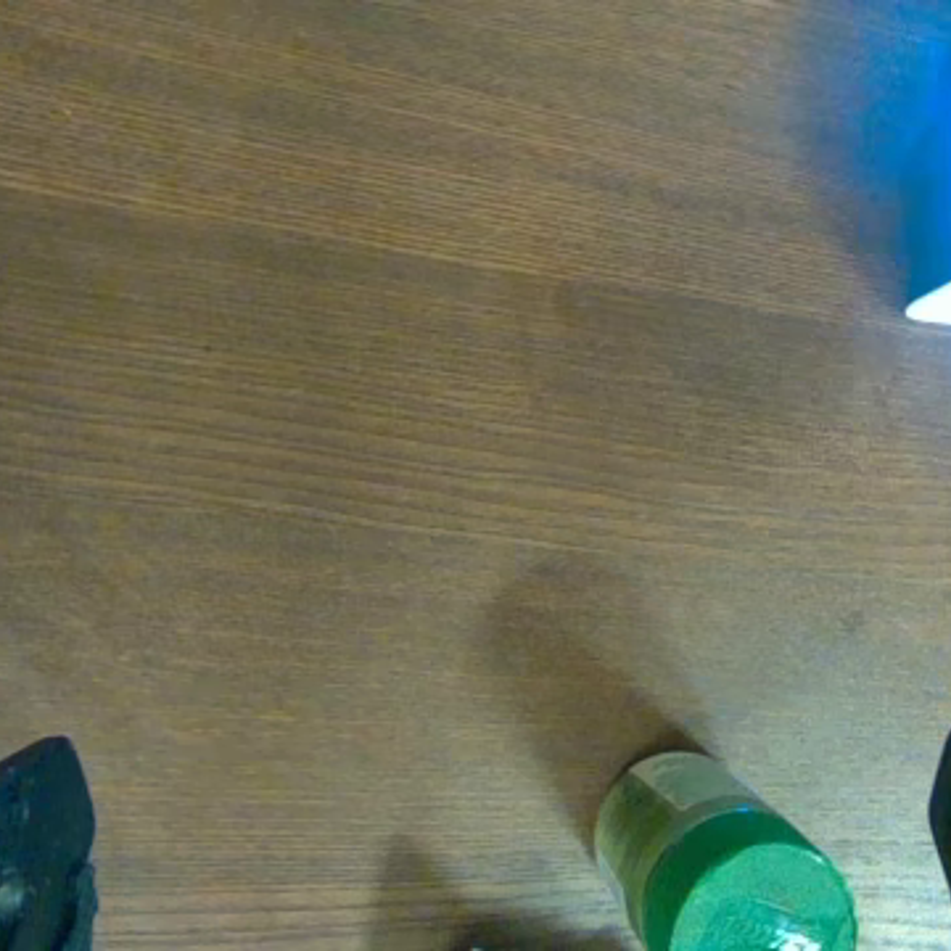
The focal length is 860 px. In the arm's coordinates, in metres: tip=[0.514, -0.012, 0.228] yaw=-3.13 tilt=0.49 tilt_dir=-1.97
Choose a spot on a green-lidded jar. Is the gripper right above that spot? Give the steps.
Green-lidded jar: at (730, 886)
Going straight down, the gripper lands at: (389, 557)
Error right in the picture ≈ 0.103 m
Error up in the picture ≈ -0.098 m
Picture right, in the arm's axes = (cos(yaw), sin(yaw)) = (cos(-3.13), sin(-3.13)) = (-1.000, -0.012)
Picture up, in the arm's axes = (-sin(yaw), cos(yaw)) = (0.012, -1.000)
Move = error right * picture right + error up * picture up = 0.103 * (-1.000, -0.012) + (-0.098) * (0.012, -1.000) = (-0.104, 0.097) m
New position = tip + move = (0.514, -0.012) + (-0.104, 0.097) = (0.410, 0.085) m
Distance to move = sqrt((-0.104)^2 + 0.097^2) = 0.142 m
Lined up (within 0.02 m)? 0.142 >= 0.02, so no
